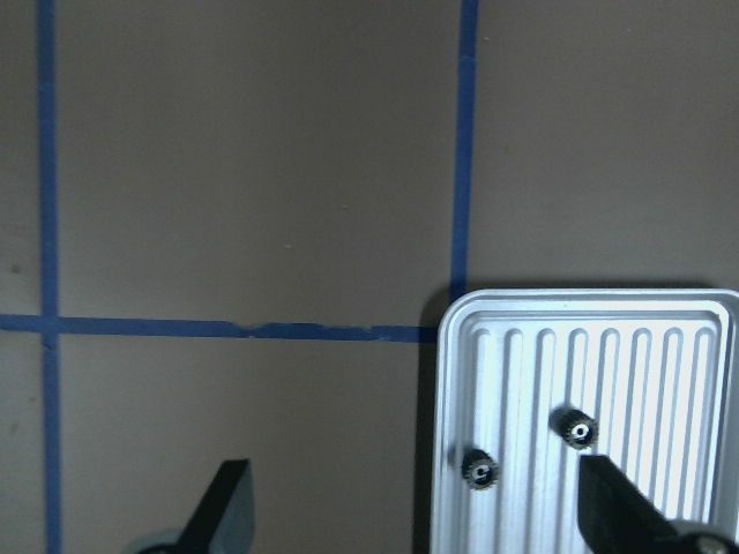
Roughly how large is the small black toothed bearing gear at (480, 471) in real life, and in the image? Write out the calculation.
Actual span ≈ 2.3 cm
Edge pixels: (465, 456), (493, 484)
Span in pixels = √((493 - 465)² + (484 - 456)²) = 40 px
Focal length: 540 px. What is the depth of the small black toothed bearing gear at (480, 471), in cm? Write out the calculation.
Distance from the camera = focal length · actual span / span in pixels = 540 · 2.3 / 40 = 31.1 cm
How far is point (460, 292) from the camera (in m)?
0.325
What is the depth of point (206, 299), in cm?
31.8
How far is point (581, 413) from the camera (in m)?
0.332
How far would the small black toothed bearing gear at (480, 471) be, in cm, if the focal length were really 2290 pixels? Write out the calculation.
Distance from the camera = focal length · actual span / span in pixels = 2290 · 2.3 / 40 = 131.7 cm
